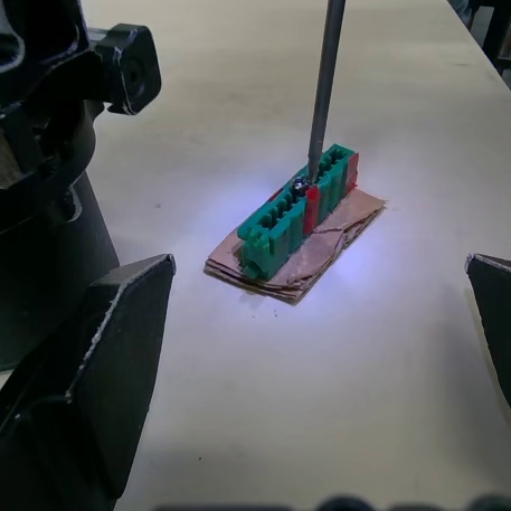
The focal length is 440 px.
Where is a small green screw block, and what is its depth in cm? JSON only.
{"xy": [273, 232], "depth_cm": 10.8}
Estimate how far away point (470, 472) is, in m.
0.082
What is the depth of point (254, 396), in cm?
9.2
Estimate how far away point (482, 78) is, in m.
0.207
